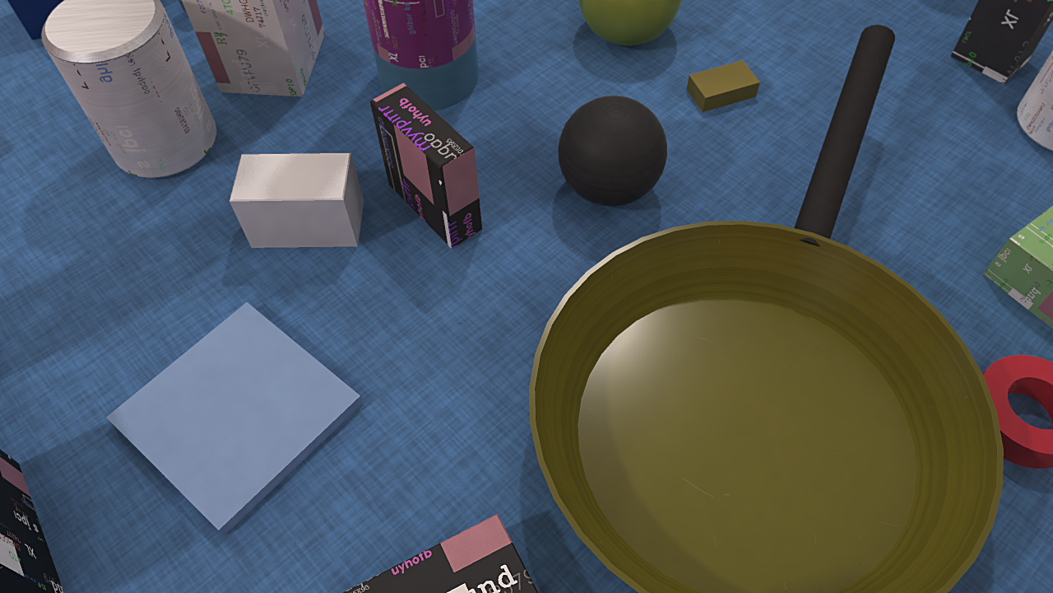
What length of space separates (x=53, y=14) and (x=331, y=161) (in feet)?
0.635

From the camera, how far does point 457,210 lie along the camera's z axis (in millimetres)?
525

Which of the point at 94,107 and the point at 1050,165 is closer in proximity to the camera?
the point at 94,107

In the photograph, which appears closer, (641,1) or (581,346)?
(581,346)

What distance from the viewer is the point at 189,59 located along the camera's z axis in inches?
26.00

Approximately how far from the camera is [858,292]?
1.611 feet

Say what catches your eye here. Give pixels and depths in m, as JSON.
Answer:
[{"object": "box", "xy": [298, 200], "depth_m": 0.513}, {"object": "ball", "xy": [612, 151], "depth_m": 0.513}]

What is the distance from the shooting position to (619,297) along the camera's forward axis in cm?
49.9

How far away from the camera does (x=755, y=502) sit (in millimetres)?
446

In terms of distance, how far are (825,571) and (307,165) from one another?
380 millimetres

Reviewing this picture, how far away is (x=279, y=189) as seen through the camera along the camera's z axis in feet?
1.699

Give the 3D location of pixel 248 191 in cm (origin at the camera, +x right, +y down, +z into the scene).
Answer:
(-17.2, -6.5, 51.7)

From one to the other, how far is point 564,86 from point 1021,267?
0.331 m

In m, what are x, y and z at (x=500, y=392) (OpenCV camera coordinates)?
(-0.015, 0.056, 0.490)

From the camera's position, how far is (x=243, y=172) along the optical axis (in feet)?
1.726

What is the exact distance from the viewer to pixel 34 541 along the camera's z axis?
1.404ft

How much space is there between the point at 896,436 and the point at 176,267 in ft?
1.484
